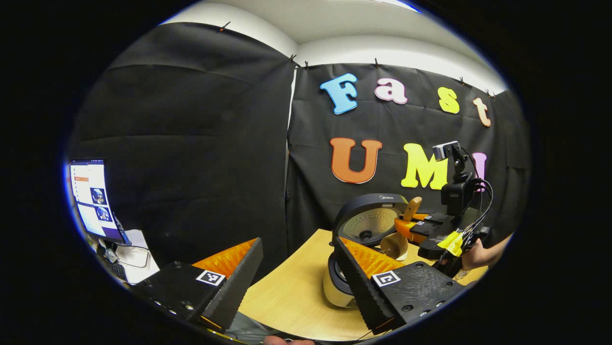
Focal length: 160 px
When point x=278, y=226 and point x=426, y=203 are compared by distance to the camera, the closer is point x=426, y=203.
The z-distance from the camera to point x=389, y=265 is 8 cm.
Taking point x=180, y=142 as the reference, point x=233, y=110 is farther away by 17 cm.
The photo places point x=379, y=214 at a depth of 37 cm.
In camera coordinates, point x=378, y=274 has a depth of 7 cm.
